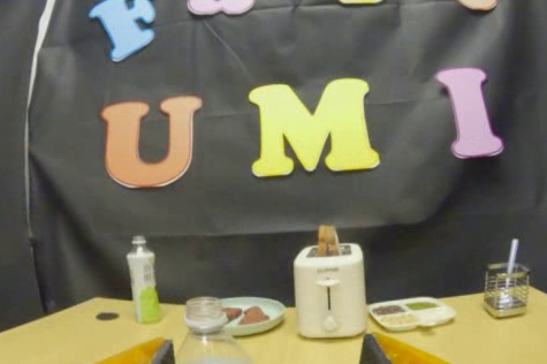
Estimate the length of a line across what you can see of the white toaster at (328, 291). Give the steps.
True size ≈ 12.1 cm
Opposite edges: (294, 293), (365, 289)
Size in the image = √((365 - 294)² + (293 - 289)²) = 71 px
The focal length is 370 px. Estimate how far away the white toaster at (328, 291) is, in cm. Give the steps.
Distance = focal length × true size / size in the image = 370 × 12.1 / 71 = 63.1 cm
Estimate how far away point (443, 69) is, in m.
0.91
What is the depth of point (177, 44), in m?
1.01
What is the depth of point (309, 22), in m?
0.96
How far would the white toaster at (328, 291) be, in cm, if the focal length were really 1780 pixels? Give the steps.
Distance = focal length × true size / size in the image = 1780 × 12.1 / 71 = 303.4 cm
